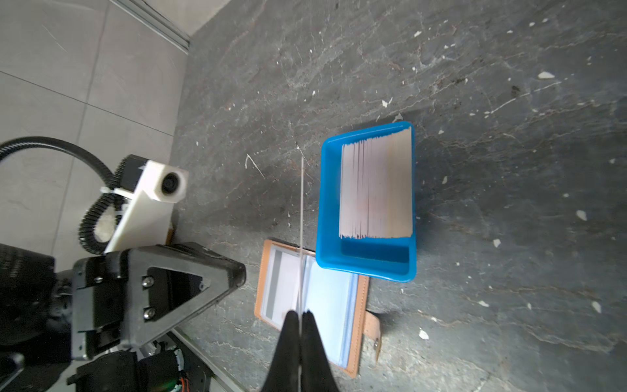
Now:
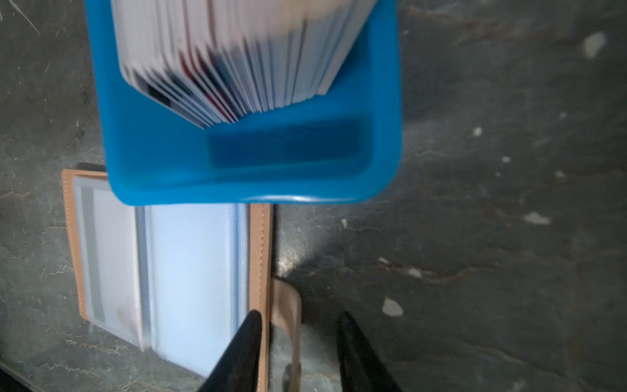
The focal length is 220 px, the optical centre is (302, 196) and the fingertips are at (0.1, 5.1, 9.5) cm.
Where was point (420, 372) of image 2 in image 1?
[437, 370]
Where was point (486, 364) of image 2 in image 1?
[467, 370]
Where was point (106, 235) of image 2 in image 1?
[284, 274]
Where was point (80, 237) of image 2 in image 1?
[267, 273]
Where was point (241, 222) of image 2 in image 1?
[354, 281]
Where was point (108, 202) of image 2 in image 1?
[289, 260]
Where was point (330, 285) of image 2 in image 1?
[394, 319]
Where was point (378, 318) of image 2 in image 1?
[417, 339]
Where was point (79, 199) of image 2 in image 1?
[273, 254]
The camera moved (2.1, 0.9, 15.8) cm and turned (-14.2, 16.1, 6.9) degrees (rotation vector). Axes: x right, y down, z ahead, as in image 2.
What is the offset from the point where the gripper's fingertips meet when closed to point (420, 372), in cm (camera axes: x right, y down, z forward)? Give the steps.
Match in image 1: (437, 370)
Lens distortion: small, but non-square pixels can throw off triangulation
Estimated depth ≈ 8.9 cm
Right of the camera ≈ 4.8 cm
Down from the camera ≈ 6.7 cm
From the fingertips = (right, down, depth) − fingertips = (4.8, 6.7, 8.9) − (0.1, 5.1, 9.5) = (4.7, 1.6, -0.6) cm
If I closed now, would that point be between the fingertips? maybe
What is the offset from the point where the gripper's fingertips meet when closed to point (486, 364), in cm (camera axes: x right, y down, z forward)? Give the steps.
Match in image 1: (467, 370)
Lens distortion: small
Without the rotation = (467, 370) rotated by (14.2, -16.1, -6.9) degrees = (384, 266)
Shift in x = 384 − 486 = -102 px
Pixels from centre = 384 − 302 = 82 px
Depth = (focal length × move right − pixels from centre × move ahead) / shift = (220 × 2.1 − 82 × 15.8) / (-102) = (462 − 1295.6) / (-102) = -833.6 / (-102) = 8.2 cm
Right of the camera ≈ 6.9 cm
Down from the camera ≈ 5.9 cm
From the fingertips = (right, down, depth) − fingertips = (6.9, 5.9, 8.2) − (0.1, 5.1, 9.5) = (6.8, 0.8, -1.3) cm
If I closed now, would that point be between the fingertips? no
